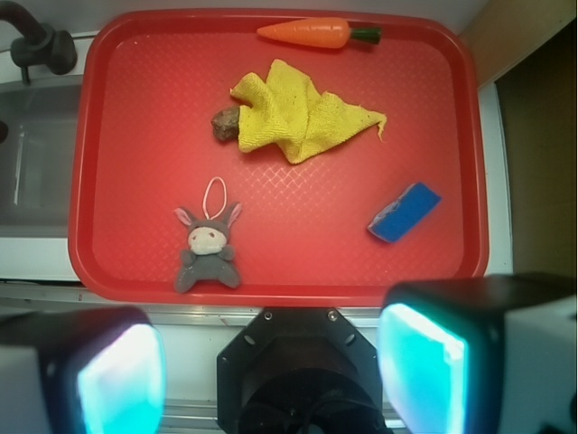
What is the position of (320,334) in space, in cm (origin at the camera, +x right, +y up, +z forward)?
(4.2, -10.5, 27.3)

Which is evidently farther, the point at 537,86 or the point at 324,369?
the point at 537,86

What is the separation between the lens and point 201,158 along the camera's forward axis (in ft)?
0.999

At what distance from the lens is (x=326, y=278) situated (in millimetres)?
296

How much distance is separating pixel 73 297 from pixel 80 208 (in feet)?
0.303

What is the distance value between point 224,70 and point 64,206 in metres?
0.223

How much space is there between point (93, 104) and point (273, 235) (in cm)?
23.6

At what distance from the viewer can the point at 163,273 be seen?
29.5cm

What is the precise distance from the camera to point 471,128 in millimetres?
295

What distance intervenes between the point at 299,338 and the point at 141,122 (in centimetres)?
26.9

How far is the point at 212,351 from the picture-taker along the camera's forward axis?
0.292m

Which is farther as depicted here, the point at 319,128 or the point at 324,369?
the point at 319,128

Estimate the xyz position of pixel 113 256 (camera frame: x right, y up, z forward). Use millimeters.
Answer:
(-163, -35, 296)

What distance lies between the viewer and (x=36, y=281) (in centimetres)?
29.6

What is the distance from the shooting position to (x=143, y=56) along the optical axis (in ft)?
1.036

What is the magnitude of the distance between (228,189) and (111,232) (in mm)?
127

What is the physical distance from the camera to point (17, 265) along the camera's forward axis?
0.970 ft

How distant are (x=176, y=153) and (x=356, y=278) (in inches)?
8.75

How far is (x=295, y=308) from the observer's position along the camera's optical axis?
279 millimetres

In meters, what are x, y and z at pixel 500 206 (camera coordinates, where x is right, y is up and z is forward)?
(0.245, 0.016, 0.308)

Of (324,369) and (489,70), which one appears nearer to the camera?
(324,369)
